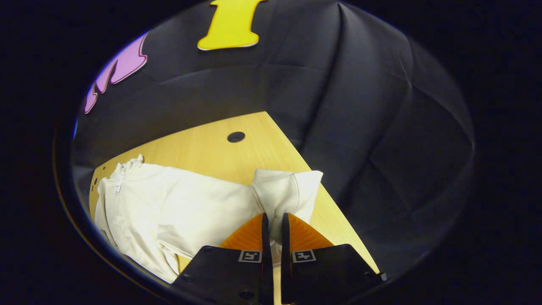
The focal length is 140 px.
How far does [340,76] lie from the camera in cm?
32.5

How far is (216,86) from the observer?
339 millimetres

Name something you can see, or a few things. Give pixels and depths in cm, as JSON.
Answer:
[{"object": "tabletop", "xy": [236, 137], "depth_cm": 37.4}]

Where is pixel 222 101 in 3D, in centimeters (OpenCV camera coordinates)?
(-16.3, -20.3, 39.7)

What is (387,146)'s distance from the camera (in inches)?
12.87

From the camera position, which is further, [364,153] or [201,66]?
[364,153]

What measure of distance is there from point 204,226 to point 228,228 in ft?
0.133

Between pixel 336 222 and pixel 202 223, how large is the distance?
8.79 inches

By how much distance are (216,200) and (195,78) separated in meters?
0.369

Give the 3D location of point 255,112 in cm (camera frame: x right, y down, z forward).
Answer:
(-6.3, -18.8, 48.6)

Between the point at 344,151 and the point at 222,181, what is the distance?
0.429 metres

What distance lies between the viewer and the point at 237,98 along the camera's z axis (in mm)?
405

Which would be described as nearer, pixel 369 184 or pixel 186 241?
pixel 186 241

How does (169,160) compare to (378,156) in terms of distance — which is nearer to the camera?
(169,160)

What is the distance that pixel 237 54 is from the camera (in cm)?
26.9

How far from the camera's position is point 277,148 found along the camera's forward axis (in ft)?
1.092

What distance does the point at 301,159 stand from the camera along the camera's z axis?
0.994 ft

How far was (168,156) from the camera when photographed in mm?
316
